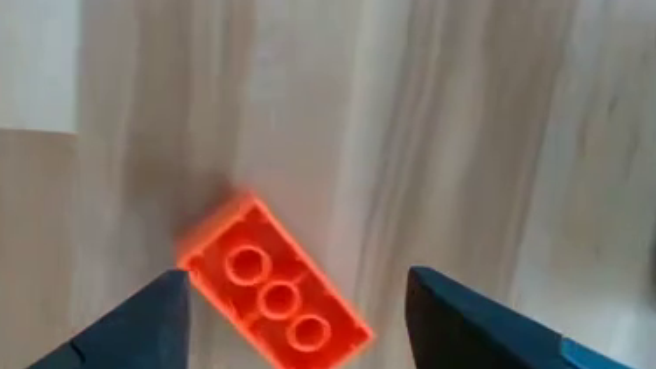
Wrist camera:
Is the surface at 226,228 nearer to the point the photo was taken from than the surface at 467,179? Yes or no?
yes
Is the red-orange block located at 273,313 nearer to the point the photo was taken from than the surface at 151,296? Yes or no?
no
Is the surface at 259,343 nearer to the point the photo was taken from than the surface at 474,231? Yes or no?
yes
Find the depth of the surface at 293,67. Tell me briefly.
The surface at 293,67 sits 185 mm from the camera.
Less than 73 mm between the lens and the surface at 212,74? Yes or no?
no
